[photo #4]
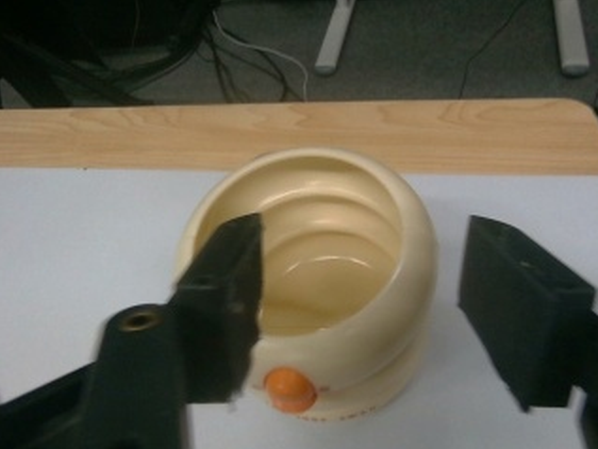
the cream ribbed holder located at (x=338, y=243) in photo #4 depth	204 millimeters
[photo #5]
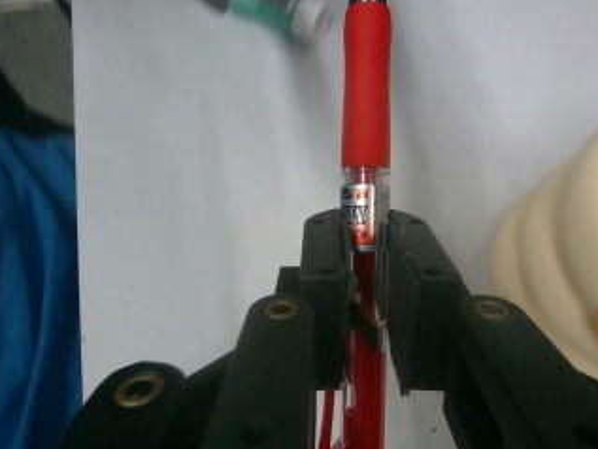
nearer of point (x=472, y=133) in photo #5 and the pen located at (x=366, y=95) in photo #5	The pen located at (x=366, y=95) in photo #5
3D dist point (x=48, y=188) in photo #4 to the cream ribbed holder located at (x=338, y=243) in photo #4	266 millimeters
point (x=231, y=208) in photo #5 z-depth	234 millimeters
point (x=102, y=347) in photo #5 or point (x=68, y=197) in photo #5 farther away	Point (x=68, y=197) in photo #5
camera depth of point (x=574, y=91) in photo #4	1111 millimeters
